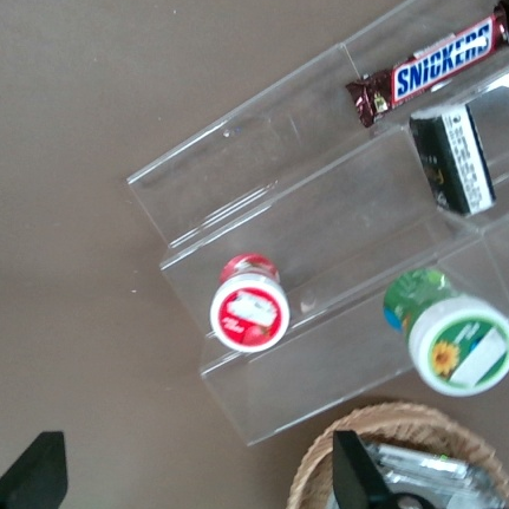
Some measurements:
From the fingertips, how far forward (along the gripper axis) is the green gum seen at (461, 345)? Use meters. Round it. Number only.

0.10

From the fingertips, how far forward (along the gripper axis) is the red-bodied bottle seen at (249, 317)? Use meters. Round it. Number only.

0.17

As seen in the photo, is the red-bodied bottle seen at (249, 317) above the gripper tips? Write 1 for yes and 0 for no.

1

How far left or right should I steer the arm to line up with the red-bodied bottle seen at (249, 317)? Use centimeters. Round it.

right: 2

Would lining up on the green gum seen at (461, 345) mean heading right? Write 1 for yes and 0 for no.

1

